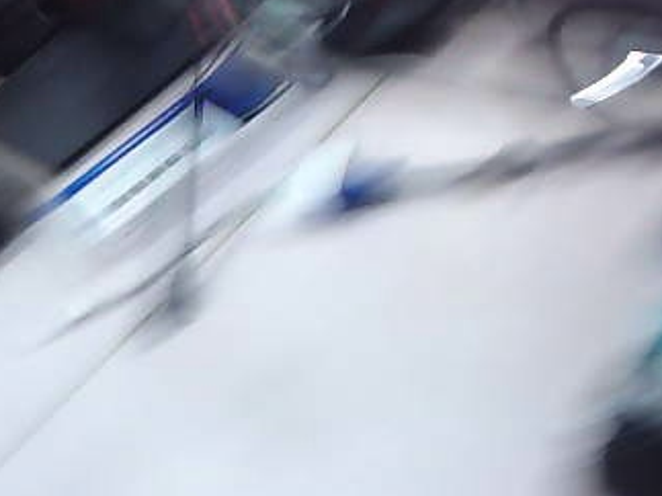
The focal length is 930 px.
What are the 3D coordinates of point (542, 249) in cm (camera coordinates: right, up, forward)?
(11.7, -0.1, 54.1)

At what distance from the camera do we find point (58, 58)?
95.4 centimetres

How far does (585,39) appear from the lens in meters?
0.656

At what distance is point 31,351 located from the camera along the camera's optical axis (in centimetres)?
64.4

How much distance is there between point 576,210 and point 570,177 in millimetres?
30

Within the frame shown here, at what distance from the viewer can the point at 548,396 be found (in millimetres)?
468

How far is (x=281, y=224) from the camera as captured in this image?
0.644 m

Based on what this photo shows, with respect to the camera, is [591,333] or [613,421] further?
[591,333]

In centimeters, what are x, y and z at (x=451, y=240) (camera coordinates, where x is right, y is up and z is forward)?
(7.2, 0.4, 57.2)

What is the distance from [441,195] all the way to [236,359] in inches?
6.57

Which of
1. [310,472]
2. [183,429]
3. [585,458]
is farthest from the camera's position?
[183,429]

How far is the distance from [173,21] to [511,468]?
60.9cm

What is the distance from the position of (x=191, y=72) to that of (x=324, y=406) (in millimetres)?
408

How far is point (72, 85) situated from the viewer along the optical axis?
0.899 m

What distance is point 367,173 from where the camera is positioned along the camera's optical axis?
2.095 feet

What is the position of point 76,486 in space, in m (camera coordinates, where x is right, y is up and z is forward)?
(-0.150, -0.141, 0.533)

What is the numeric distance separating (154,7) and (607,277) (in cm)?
57.8

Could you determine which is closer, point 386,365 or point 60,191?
point 386,365

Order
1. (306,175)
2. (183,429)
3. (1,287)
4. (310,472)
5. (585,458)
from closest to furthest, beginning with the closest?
(585,458)
(310,472)
(183,429)
(306,175)
(1,287)

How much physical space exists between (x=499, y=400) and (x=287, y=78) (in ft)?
1.209

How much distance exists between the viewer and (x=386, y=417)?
492mm

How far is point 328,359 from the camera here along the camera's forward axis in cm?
53.6

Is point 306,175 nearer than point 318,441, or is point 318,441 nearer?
point 318,441
